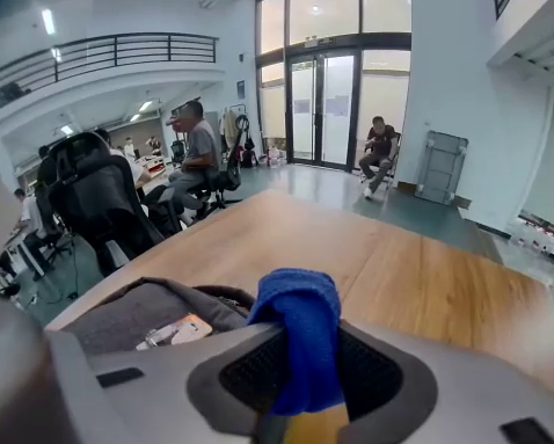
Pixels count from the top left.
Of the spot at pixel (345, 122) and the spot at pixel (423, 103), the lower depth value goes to the spot at pixel (423, 103).
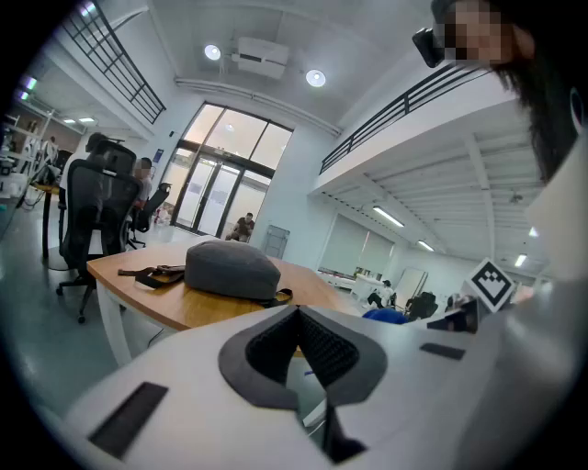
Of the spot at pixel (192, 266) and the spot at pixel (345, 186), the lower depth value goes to the spot at pixel (192, 266).
